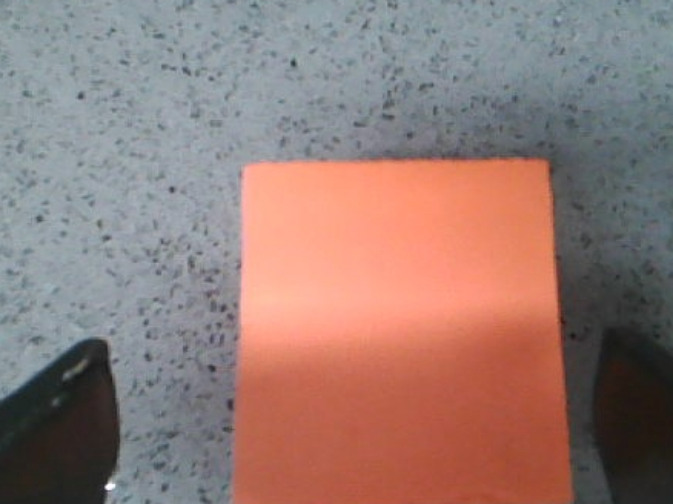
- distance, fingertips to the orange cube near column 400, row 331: 2 cm
